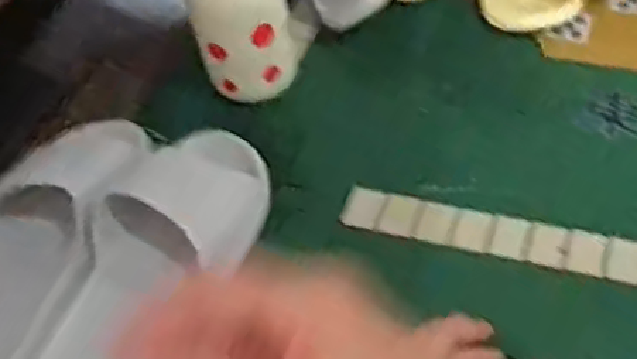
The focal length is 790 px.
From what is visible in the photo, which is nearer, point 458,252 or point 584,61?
point 458,252

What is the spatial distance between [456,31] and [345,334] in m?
0.563

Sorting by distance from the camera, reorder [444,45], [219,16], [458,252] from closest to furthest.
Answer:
[458,252]
[219,16]
[444,45]

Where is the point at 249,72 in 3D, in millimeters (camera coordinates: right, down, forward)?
(-60, -98, 729)

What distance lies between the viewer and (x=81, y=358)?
1.961 feet

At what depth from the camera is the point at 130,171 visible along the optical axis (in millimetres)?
662

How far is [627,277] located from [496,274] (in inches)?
3.90

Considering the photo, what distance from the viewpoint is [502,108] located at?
719 millimetres

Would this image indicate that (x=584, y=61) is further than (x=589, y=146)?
Yes

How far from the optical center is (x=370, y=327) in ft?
0.882

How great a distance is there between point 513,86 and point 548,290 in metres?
0.227

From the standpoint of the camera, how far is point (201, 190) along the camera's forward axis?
65.8 centimetres

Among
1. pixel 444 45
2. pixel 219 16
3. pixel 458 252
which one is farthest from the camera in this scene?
pixel 444 45

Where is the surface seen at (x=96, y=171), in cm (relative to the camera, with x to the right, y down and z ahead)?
(-17.1, -0.7, 65.3)

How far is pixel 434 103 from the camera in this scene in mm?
739

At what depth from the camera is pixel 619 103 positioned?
69.9 cm

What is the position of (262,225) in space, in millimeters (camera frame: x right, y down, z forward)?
(-43, 36, 649)

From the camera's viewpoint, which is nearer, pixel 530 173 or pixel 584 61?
pixel 530 173

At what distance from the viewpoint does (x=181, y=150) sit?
2.240ft

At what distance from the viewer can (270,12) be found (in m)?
0.707

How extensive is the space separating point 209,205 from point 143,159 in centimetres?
7.4

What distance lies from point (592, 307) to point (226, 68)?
1.240 feet

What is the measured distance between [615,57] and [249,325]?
0.582m
